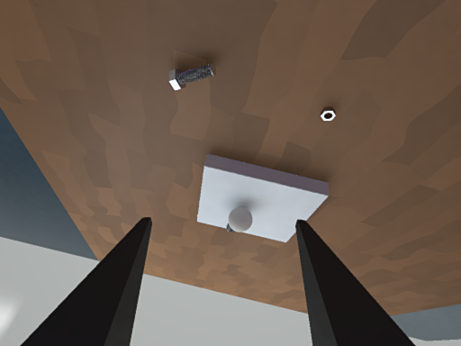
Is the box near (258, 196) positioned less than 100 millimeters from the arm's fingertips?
no
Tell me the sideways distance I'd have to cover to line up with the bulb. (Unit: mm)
In the left-right direction, the bulb is displaced from the claw by 18 millimeters right.
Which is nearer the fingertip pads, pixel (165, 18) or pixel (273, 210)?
Weighing pixel (165, 18) against pixel (273, 210), the one closer to the hand is pixel (165, 18).
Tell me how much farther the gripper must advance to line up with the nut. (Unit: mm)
Only counting the approach direction, the nut is forward of the fingertip plane by 162 millimeters.
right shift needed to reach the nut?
yes
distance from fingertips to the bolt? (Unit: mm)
The bolt is located 173 millimeters from the end effector's fingertips.
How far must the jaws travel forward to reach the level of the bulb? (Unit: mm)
The fingertips would come level with the bulb after a forward move of 160 millimeters.
